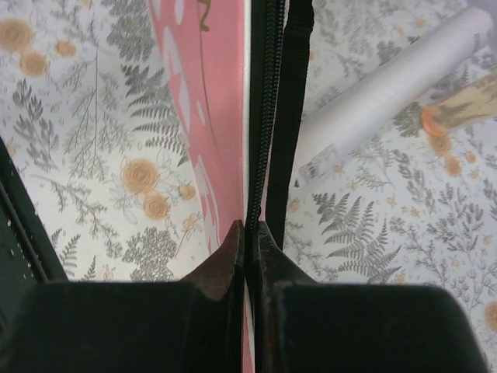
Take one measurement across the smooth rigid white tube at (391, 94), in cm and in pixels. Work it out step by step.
Physical span ≈ 6.4 cm
Opposite edges: (374, 70), (402, 109)
Apparent span = √((402 - 374)² + (109 - 70)²) = 48 px
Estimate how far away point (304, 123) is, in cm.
35.2
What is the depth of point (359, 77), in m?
0.437
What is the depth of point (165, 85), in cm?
37.4
